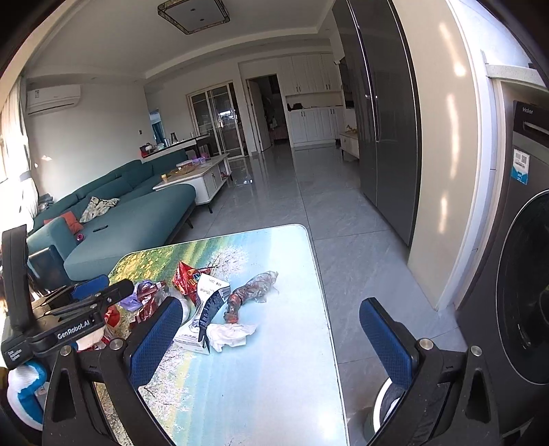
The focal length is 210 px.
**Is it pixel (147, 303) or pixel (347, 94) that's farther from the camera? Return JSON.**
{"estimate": "pixel (347, 94)"}

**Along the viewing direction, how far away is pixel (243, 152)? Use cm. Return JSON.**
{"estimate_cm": 477.5}

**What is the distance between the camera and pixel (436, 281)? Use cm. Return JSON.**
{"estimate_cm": 66.5}

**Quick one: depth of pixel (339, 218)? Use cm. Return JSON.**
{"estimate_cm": 147.4}

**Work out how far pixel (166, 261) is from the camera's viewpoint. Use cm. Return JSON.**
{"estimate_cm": 50.3}

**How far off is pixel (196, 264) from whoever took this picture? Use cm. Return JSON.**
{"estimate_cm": 46.4}

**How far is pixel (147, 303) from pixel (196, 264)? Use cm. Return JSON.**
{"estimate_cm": 17.8}

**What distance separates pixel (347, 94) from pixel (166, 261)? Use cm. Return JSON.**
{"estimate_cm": 360.7}

